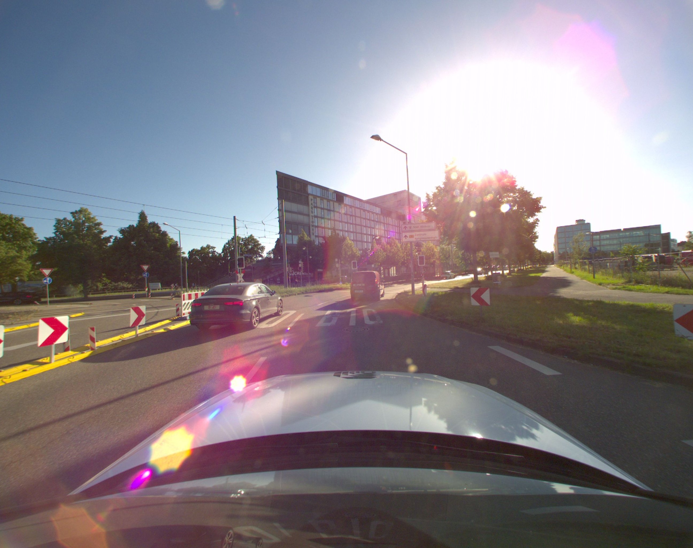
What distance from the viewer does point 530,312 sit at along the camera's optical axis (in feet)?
26.5

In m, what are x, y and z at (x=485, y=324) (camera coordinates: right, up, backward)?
(3.44, -1.32, -6.64)

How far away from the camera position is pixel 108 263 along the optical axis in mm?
35719

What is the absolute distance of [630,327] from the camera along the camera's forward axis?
569 cm

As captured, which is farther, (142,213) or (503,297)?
(142,213)

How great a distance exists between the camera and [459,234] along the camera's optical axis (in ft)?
80.0

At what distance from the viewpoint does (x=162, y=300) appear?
2200cm

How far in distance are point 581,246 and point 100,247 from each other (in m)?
86.9

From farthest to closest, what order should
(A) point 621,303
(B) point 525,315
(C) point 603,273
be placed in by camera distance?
(C) point 603,273 > (A) point 621,303 > (B) point 525,315

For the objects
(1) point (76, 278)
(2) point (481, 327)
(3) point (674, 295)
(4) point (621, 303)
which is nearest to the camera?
(2) point (481, 327)

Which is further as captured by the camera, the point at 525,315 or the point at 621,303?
the point at 621,303

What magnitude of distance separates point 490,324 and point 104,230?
5493 cm

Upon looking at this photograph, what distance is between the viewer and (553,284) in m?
20.4

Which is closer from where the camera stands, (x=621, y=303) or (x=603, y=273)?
(x=621, y=303)

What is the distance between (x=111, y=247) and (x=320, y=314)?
42.6 m

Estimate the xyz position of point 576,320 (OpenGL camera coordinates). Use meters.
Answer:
(5.84, -1.24, -6.72)

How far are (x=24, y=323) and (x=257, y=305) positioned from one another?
10652mm

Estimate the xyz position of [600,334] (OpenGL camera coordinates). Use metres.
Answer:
(4.97, -1.21, -5.18)

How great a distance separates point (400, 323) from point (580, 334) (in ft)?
13.7

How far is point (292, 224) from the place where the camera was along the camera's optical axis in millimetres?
70320

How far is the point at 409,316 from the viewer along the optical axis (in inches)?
364

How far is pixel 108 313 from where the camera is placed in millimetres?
13149

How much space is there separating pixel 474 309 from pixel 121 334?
11.0 m
